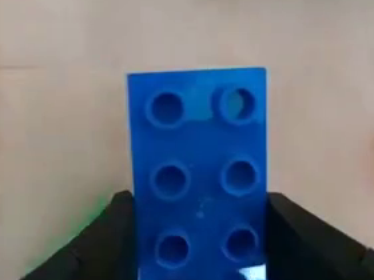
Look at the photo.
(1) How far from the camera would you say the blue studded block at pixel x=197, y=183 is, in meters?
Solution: About 0.097 m from the camera.
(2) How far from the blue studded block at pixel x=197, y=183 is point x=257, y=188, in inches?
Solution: roughly 0.5 in
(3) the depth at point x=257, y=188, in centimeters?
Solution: About 9.9 cm.
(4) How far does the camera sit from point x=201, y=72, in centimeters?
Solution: The camera is 9.3 cm from point x=201, y=72.
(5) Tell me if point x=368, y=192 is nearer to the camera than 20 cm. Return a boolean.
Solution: False
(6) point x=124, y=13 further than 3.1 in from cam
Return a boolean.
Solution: True
